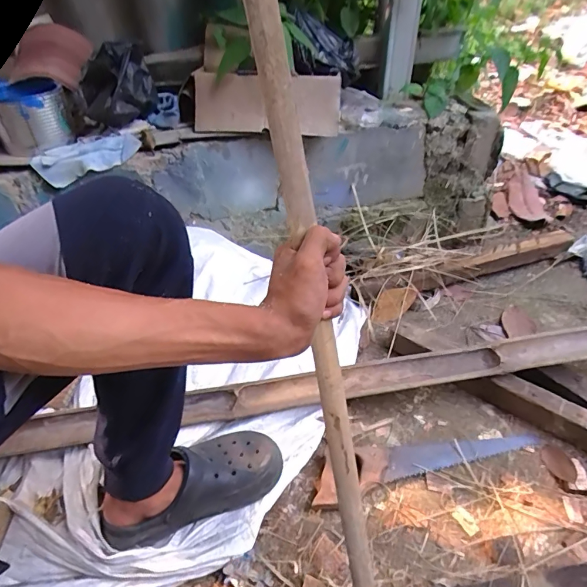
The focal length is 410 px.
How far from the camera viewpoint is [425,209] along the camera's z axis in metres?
1.142

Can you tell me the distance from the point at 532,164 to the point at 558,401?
3.661ft

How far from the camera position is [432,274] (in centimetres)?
104.3

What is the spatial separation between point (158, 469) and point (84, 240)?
0.319 metres

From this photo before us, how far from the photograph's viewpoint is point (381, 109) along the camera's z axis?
1076 millimetres

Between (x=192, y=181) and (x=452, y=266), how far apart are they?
0.679 metres

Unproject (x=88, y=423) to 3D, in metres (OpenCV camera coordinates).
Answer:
(-0.376, 0.239, 0.755)

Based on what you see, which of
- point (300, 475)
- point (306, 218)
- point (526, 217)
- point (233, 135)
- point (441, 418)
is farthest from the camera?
point (526, 217)

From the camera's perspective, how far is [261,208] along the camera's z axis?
41.41 inches

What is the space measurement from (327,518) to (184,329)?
48.3 cm

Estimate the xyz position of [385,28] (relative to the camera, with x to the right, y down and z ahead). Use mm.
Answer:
(232, -666, 1033)

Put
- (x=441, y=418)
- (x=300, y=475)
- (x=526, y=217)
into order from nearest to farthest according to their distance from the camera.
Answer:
(x=300, y=475), (x=441, y=418), (x=526, y=217)

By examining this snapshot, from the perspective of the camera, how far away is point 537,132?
1.715 meters

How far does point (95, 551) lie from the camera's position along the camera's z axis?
58.7cm

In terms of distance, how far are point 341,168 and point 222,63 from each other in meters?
0.383

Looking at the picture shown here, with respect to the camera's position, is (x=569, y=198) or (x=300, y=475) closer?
(x=300, y=475)

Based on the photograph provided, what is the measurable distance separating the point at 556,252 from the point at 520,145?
2.344ft

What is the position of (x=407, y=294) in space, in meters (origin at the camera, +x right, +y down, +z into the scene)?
(0.279, 0.004, 1.003)

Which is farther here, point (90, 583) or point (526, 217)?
point (526, 217)

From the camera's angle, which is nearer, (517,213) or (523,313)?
(523,313)

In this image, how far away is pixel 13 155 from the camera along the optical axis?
89.4cm

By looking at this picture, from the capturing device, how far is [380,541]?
62.9cm

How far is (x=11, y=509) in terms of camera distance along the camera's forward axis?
2.167 feet
